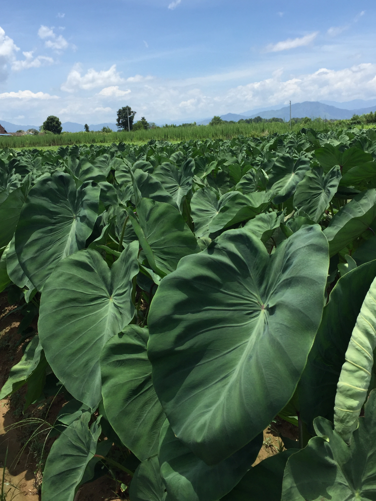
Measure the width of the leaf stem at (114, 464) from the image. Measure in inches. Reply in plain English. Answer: Just about 0.5 in.
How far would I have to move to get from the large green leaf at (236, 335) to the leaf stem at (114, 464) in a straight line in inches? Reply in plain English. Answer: approx 23.0 in
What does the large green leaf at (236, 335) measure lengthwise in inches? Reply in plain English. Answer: I make the large green leaf at (236, 335) about 14.9 in.
